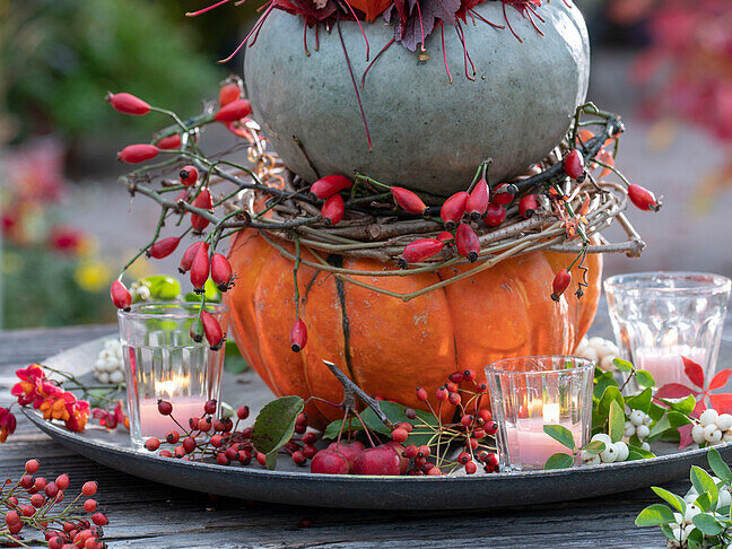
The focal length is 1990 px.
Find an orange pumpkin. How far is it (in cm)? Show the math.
Location: (395, 325)
Endpoints: (235, 325), (593, 314)
Size in pixels = √((593 − 235)² + (325 − 314)²) = 358 px
Physical size ≈ 19.6 cm
Distance = focal length × physical size / size in pixels = 1990 × 19.6 / 358 = 108.9 cm
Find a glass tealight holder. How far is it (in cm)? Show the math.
Location: (167, 365)
Endpoints: (162, 439), (172, 302)
Size in pixels = √((172 − 162)² + (439 − 302)²) = 137 px
Physical size ≈ 7.5 cm
Distance = focal length × physical size / size in pixels = 1990 × 7.5 / 137 = 108.9 cm
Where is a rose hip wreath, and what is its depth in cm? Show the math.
Location: (369, 209)
Endpoints: (131, 190), (656, 209)
Size in pixels = √((656 − 131)² + (209 − 190)²) = 525 px
Physical size ≈ 28.9 cm
Distance = focal length × physical size / size in pixels = 1990 × 28.9 / 525 = 109.5 cm
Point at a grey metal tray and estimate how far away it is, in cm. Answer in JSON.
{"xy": [446, 495], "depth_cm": 97.1}
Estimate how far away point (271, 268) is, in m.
1.111
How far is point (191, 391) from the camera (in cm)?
108.4
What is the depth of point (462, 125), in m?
1.068
